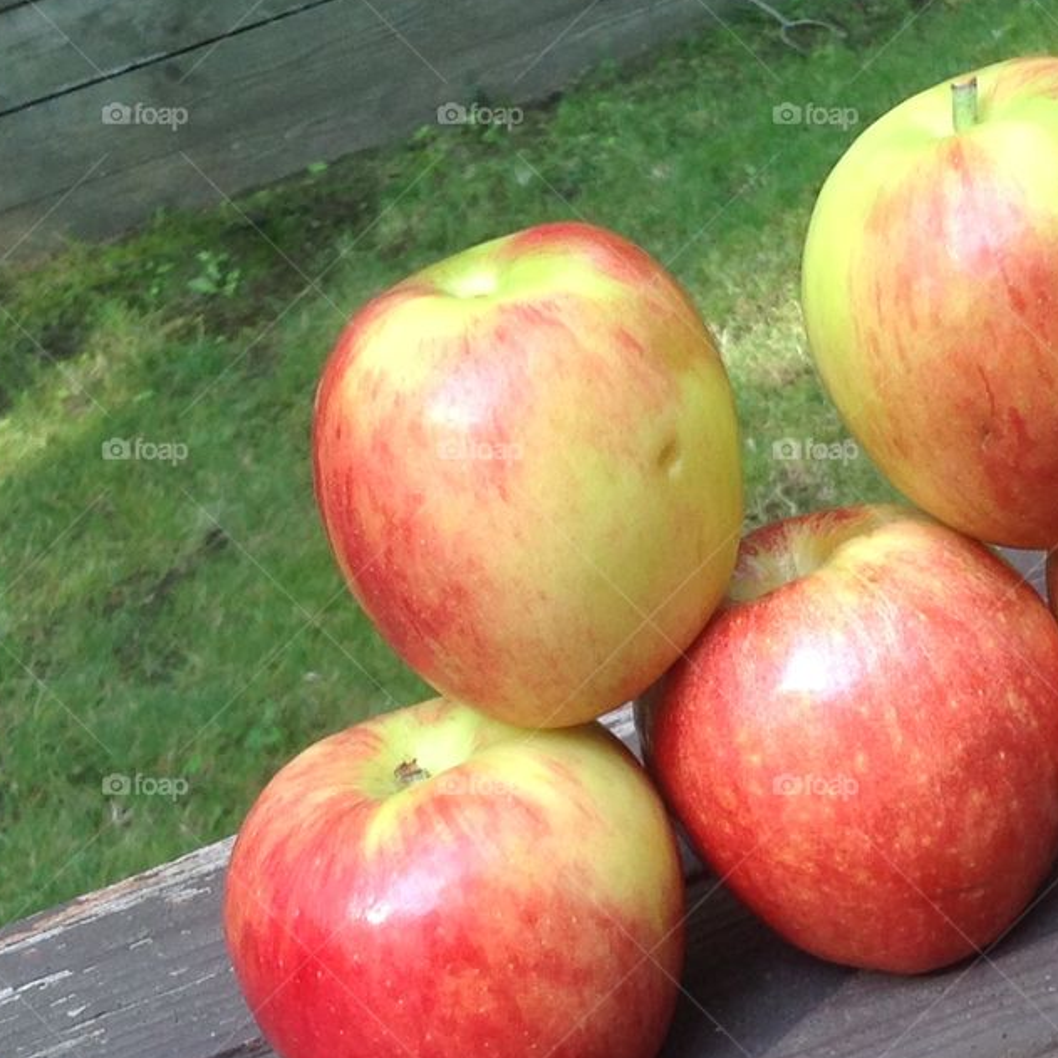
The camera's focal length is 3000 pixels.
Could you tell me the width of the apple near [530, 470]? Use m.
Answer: 0.079
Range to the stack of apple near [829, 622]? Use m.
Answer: 0.497
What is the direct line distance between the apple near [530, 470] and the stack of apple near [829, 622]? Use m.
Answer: 0.057
